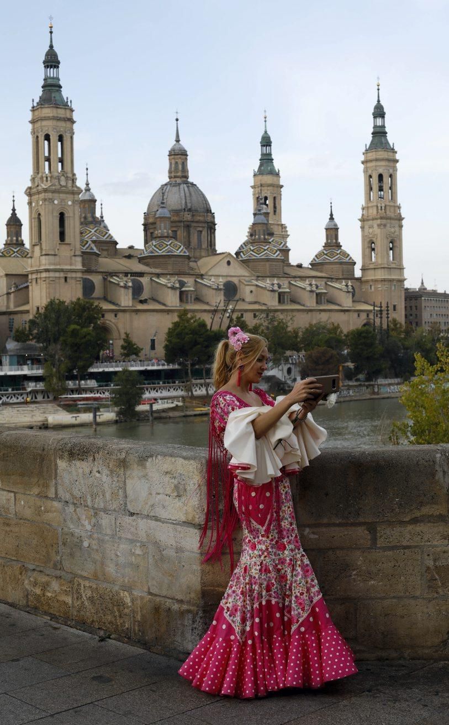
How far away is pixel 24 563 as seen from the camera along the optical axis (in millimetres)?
4184

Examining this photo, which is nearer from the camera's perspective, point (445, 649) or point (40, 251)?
point (445, 649)

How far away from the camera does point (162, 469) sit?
11.8 ft

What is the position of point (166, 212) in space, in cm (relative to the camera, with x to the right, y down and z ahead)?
(-359, -927, 6750)

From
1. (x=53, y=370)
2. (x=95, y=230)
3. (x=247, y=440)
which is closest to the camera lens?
(x=247, y=440)

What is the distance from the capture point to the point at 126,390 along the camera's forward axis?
4291cm

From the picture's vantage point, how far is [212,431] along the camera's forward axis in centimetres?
332

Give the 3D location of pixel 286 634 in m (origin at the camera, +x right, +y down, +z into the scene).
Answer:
(0.18, 0.80, 3.21)

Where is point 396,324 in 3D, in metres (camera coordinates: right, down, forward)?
(11.03, -2.47, 70.12)

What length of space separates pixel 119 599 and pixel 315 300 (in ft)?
217

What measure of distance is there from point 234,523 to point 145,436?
33.5 metres

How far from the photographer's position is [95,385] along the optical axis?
156 ft

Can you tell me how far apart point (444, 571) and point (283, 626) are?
61cm

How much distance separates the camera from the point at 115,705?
306 centimetres

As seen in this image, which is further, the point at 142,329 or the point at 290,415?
the point at 142,329

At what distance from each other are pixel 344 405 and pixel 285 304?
19.4 meters

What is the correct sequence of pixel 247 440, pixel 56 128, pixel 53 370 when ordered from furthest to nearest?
pixel 56 128
pixel 53 370
pixel 247 440

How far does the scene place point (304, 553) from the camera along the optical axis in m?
3.28

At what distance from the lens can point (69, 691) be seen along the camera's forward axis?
3.17 m

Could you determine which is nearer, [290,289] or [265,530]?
[265,530]

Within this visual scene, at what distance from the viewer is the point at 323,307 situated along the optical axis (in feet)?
228

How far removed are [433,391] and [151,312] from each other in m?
37.4

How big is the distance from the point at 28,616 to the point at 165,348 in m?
48.1
